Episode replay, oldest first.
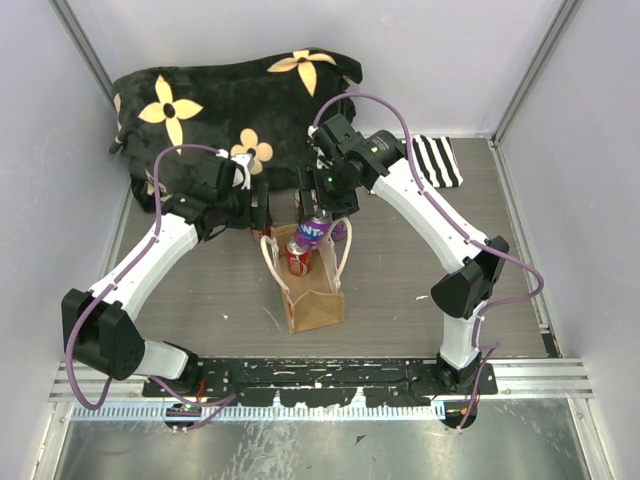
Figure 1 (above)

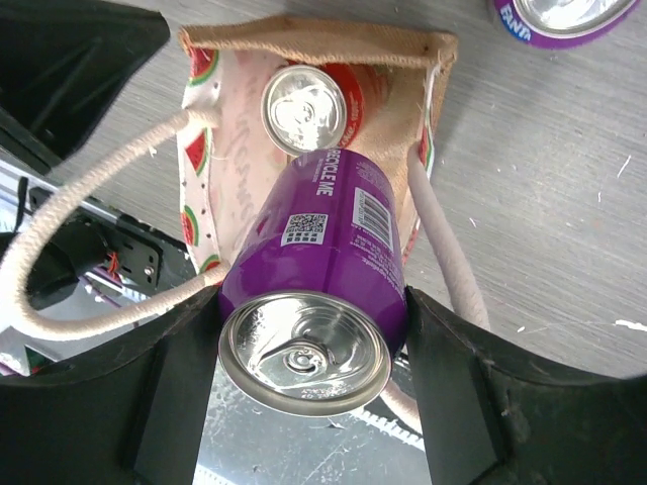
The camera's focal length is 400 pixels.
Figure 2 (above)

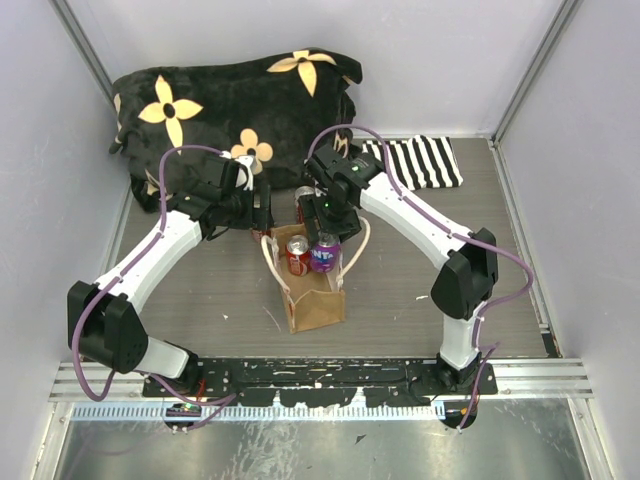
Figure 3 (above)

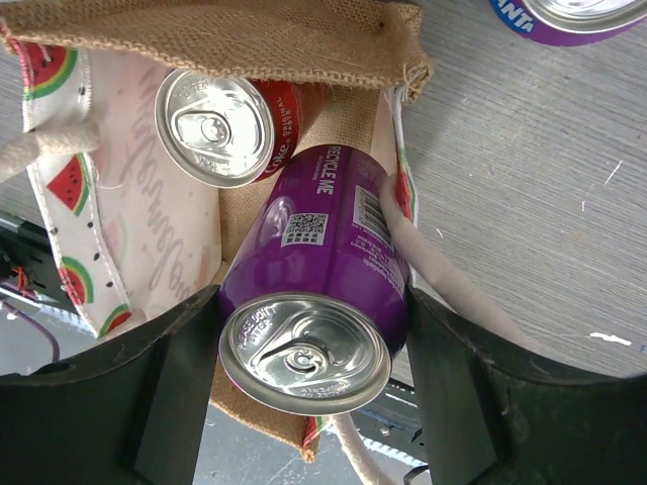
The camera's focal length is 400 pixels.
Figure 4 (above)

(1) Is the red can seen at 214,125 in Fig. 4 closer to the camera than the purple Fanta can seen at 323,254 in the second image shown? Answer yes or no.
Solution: no
